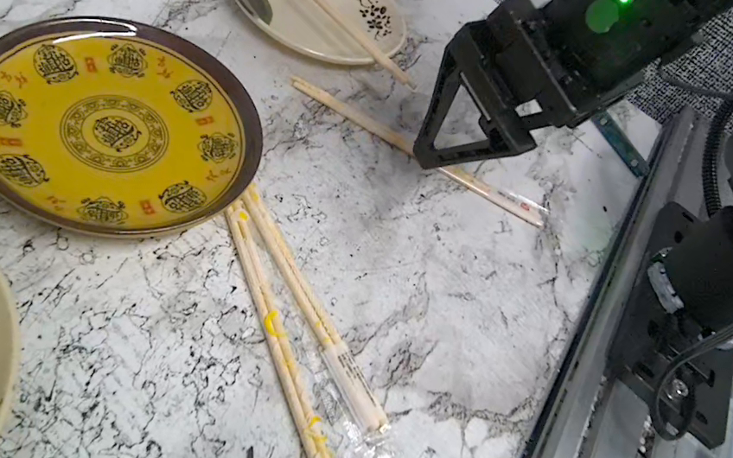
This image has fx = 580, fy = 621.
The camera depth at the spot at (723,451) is thirty-five centimetres.
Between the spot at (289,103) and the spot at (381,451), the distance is twenty-one centimetres.
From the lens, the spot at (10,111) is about twenty-seven centimetres away.
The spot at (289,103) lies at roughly thirty-seven centimetres from the camera.
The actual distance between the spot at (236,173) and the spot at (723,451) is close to thirty centimetres.
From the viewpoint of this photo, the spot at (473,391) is thirty centimetres away.
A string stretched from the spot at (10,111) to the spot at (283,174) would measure fourteen centimetres.
